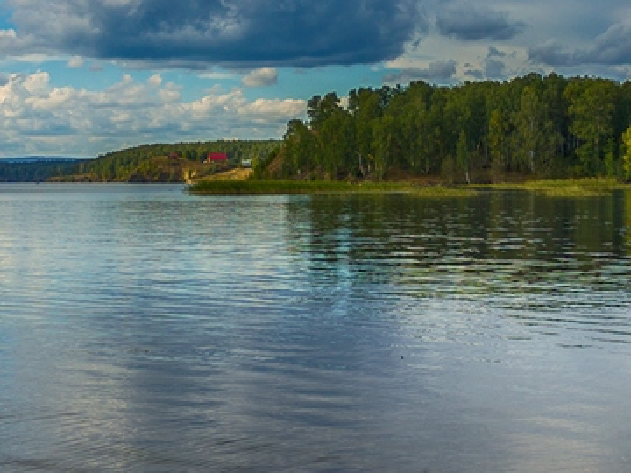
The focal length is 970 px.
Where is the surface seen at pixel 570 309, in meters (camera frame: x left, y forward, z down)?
(-9.60, 39.31, 2.76)

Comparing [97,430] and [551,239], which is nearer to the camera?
[97,430]

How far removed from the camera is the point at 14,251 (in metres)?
66.8

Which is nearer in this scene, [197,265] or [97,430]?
[97,430]

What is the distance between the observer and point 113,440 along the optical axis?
63.0ft

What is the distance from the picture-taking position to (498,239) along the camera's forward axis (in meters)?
78.2

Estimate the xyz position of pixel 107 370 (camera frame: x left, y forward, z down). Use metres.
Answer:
(5.67, 26.07, 3.66)

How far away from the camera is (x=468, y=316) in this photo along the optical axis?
121 feet

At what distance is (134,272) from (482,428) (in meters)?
34.6

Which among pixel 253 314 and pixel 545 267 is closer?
pixel 253 314

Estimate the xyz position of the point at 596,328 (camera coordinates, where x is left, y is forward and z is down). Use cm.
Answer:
(-924, 3446, 305)

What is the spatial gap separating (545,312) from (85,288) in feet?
67.4

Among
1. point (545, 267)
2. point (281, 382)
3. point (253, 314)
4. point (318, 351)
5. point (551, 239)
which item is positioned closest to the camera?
point (281, 382)

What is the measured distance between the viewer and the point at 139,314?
36729 millimetres

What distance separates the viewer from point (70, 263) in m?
58.0

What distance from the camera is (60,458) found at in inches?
704

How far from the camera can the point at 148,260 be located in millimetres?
60603

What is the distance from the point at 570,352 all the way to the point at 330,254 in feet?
115

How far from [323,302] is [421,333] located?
8433 mm

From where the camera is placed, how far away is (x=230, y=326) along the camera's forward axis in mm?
34228

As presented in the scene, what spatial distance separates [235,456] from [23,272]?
123ft

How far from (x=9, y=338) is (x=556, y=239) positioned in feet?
182

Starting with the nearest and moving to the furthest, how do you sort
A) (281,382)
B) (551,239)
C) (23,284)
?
(281,382), (23,284), (551,239)
